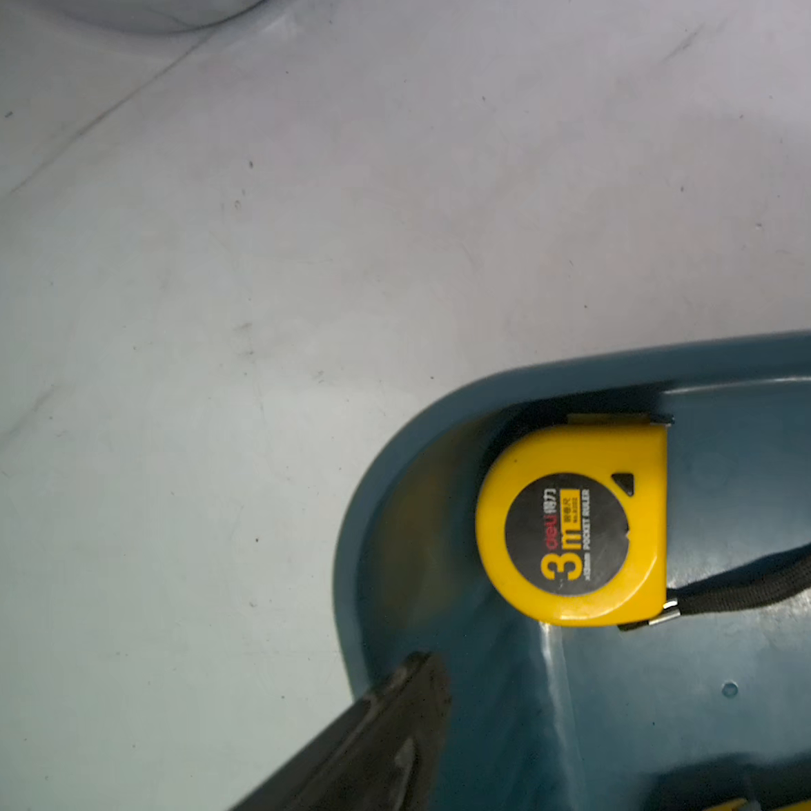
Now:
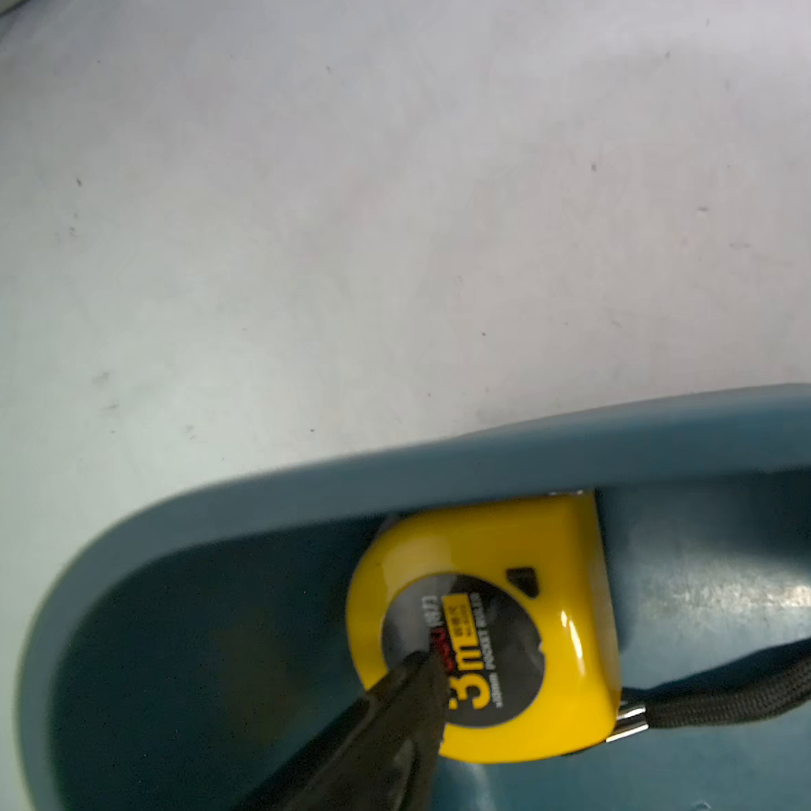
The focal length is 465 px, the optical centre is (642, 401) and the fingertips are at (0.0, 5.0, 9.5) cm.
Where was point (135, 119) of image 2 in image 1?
[312, 120]
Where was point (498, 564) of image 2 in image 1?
[607, 469]
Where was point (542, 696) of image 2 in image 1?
[620, 574]
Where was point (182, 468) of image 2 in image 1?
[307, 407]
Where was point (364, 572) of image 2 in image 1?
[504, 475]
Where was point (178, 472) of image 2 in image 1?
[302, 410]
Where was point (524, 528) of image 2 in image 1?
[630, 443]
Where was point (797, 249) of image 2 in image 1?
out of view
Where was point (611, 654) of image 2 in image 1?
[671, 548]
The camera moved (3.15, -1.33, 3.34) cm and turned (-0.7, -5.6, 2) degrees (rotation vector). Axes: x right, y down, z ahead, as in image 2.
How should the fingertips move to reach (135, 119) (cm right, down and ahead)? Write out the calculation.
Same point in image 1: (312, 120)
Lens distortion: small
Corrected for the turn = (312, 120) rotated by (0.7, 5.6, -2) degrees = (365, 140)
Shift in x = 365 − 135 = 230 px
Pixels from centre = 365 − 642 = -277 px
Depth = (focal length × move right − pixels from centre × move ahead) / shift = (465 × 3.15 − (-277) × 3.34) / 230 = (1464.75 − (-925.18)) / 230 = 2389.93 / 230 = 10.4 cm
Right of the camera ≈ -11.4 cm
Down from the camera ≈ -6.0 cm
Offset = (right, down, depth) − fingertips = (-11.4, -6.0, 10.4) − (0.0, 5.0, 9.5) = (-11.4, -11.0, 0.9) cm
If I closed now, would that point be between the fingertips? no
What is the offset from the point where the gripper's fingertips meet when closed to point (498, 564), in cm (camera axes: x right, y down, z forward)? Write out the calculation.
Same point in image 1: (607, 469)
Lens distortion: small
Corrected for the turn = (607, 469) rotated by (0.7, 5.6, -2) degrees = (655, 463)
Shift in x = 655 − 498 = 157 px
Pixels from centre = 655 − 642 = 13 px
Depth = (focal length × move right − pixels from centre × move ahead) / shift = (465 × 3.15 − 13 × 3.34) / 157 = (1464.75 − 43.42) / 157 = 1421.33 / 157 = 9.1 cm
Right of the camera ≈ -2.8 cm
Down from the camera ≈ 3.0 cm
Offset = (right, down, depth) − fingertips = (-2.8, 3.0, 9.1) − (0.0, 5.0, 9.5) = (-2.8, -2.0, -0.4) cm
If I closed now, would that point be between the fingertips? no
